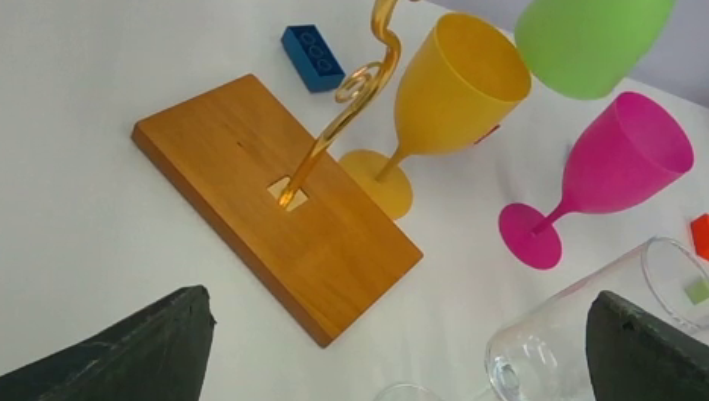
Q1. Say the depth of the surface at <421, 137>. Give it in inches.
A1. 19.3 inches.

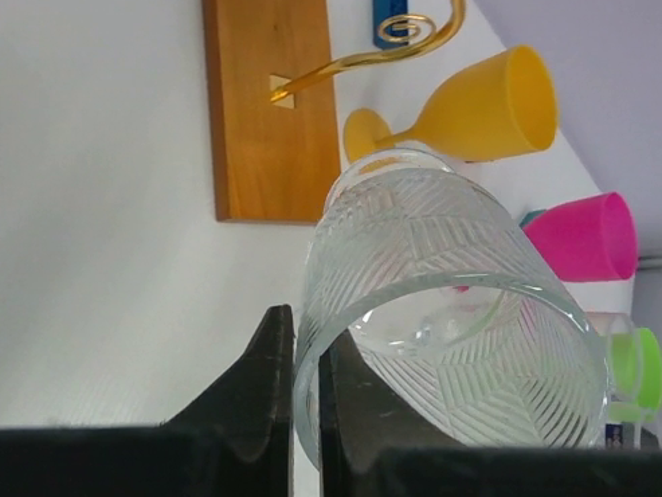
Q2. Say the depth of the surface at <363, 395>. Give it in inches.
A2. 3.5 inches.

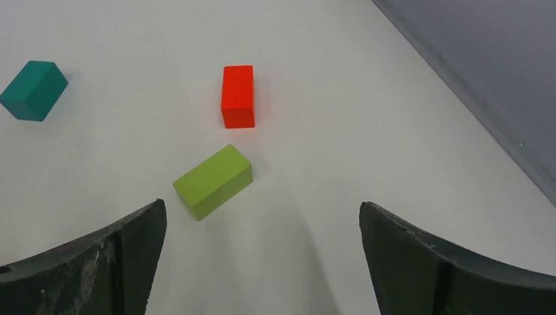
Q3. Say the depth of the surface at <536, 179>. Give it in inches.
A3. 9.6 inches.

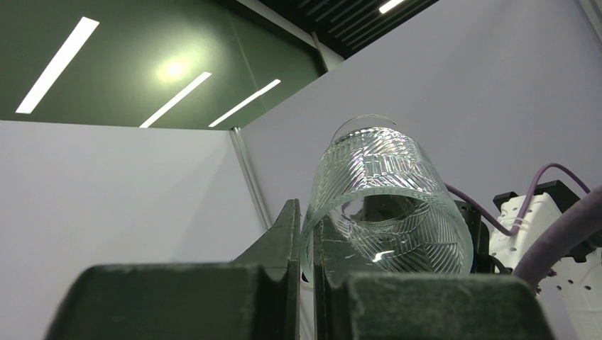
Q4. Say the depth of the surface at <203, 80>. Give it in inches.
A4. 55.6 inches.

